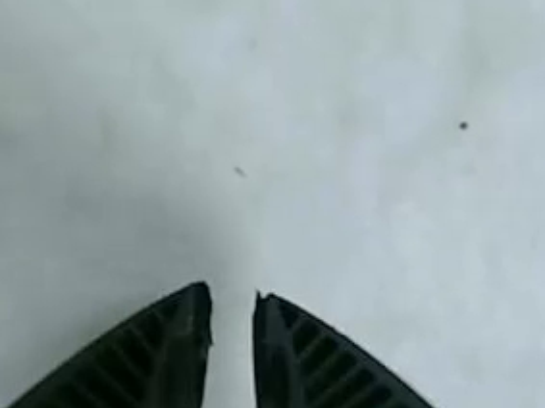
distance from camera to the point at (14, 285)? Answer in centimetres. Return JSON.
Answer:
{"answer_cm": 12.9}
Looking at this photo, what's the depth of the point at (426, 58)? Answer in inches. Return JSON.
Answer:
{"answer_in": 5.3}
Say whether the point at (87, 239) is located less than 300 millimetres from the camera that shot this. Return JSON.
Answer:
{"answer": true}
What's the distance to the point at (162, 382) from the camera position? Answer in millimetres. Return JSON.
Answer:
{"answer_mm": 109}
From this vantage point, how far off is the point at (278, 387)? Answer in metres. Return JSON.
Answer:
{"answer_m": 0.116}
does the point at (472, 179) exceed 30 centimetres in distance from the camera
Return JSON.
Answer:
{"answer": false}
